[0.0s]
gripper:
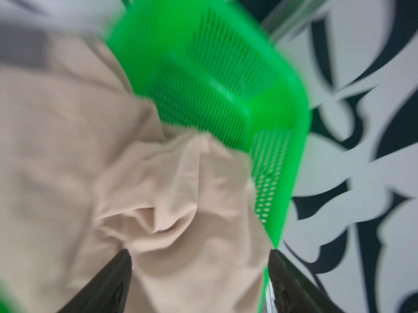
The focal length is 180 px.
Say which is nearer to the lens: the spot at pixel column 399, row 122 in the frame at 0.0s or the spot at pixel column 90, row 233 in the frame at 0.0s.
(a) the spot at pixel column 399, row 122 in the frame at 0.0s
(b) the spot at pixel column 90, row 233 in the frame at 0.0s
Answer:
(b) the spot at pixel column 90, row 233 in the frame at 0.0s
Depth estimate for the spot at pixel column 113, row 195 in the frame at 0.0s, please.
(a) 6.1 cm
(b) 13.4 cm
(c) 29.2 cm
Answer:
(b) 13.4 cm
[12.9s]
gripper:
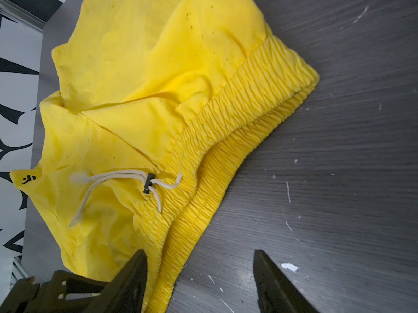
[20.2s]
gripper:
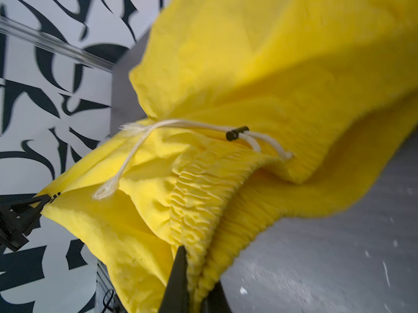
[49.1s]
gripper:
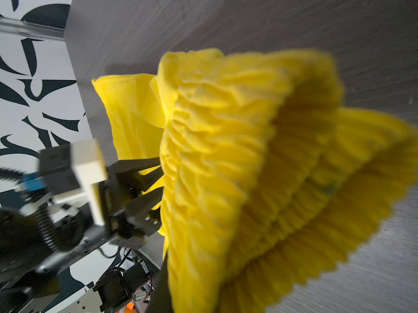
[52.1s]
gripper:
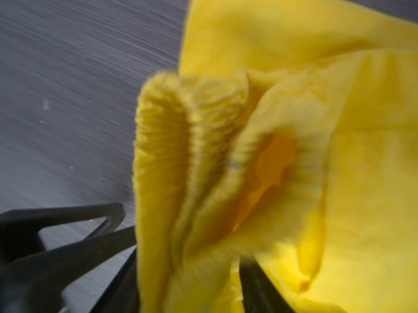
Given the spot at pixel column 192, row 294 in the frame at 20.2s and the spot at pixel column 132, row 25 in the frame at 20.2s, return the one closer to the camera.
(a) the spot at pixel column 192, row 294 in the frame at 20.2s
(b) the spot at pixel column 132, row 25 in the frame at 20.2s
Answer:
(a) the spot at pixel column 192, row 294 in the frame at 20.2s
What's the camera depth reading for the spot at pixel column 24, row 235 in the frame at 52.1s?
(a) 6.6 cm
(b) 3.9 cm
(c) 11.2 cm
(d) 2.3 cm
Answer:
(c) 11.2 cm
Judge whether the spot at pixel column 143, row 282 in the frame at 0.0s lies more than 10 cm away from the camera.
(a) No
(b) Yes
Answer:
(b) Yes
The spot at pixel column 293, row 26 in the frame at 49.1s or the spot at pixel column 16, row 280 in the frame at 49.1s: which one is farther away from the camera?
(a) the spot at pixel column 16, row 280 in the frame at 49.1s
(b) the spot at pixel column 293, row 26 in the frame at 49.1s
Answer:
(a) the spot at pixel column 16, row 280 in the frame at 49.1s
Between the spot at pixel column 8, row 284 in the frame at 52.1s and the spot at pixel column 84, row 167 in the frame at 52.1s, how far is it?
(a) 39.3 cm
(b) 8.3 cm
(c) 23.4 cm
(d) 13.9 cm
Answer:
(d) 13.9 cm
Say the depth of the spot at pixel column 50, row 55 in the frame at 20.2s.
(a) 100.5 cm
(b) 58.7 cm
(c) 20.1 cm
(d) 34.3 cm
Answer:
(b) 58.7 cm
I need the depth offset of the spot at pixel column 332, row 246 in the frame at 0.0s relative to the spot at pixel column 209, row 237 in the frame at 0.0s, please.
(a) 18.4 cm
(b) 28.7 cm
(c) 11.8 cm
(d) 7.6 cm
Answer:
(c) 11.8 cm
